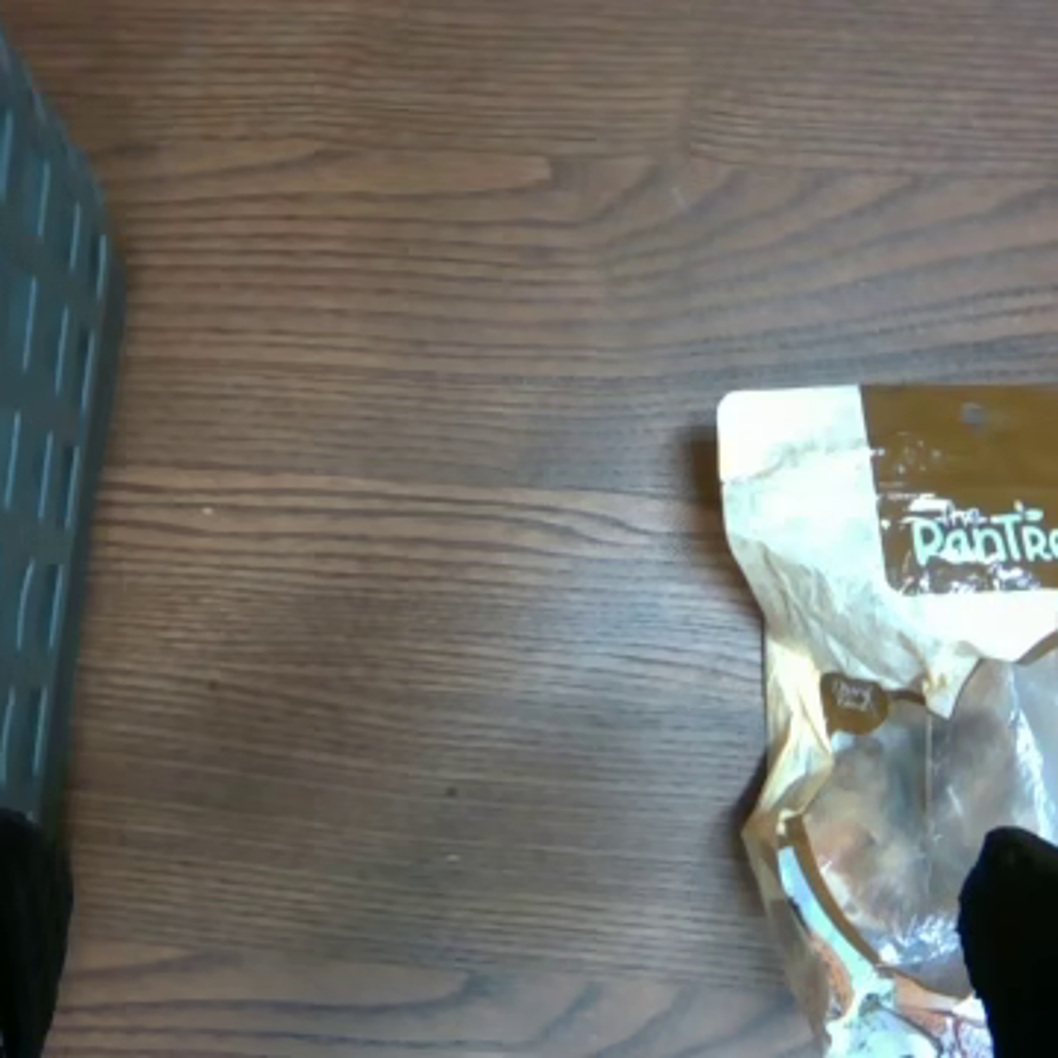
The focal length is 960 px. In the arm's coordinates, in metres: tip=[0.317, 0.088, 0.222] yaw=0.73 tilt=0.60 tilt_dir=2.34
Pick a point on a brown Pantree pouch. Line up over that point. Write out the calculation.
Brown Pantree pouch: at (950, 512)
Going straight down, the gripper lands at: (523, 730)
Error right in the picture ≈ 0.123 m
Error up in the picture ≈ 0.064 m
Picture right, in the arm's axes = (cos(yaw), sin(yaw)) = (cos(0.73), sin(0.73)) = (0.745, 0.667)
Picture up, in the arm's axes = (-sin(yaw), cos(yaw)) = (-0.667, 0.745)
Move = error right × picture right + error up × picture up = 0.123 × (0.745, 0.667) + 0.064 × (-0.667, 0.745) = (0.049, 0.130) m
New position = tip + move = (0.317, 0.088) + (0.049, 0.130) = (0.366, 0.218) m
Length of the move = √(0.049² + 0.130²) = 0.139 m
Lined up to begin with (within 0.02 m)? 0.139 ≥ 0.02, so no
